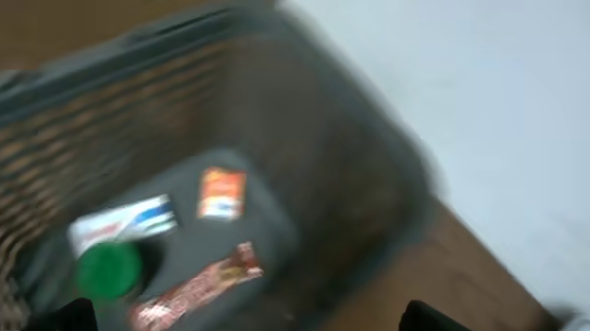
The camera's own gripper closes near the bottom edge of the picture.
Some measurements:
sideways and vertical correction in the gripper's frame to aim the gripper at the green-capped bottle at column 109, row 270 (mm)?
Left: 157 mm and down: 175 mm.
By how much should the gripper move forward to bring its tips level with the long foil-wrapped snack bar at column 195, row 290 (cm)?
30.1 cm.
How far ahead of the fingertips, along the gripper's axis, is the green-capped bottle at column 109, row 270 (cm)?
24.4 cm.
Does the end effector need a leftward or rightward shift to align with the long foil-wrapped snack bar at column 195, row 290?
Left.
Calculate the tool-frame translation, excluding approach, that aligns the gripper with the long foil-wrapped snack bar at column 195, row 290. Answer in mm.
Left: 75 mm and down: 252 mm.
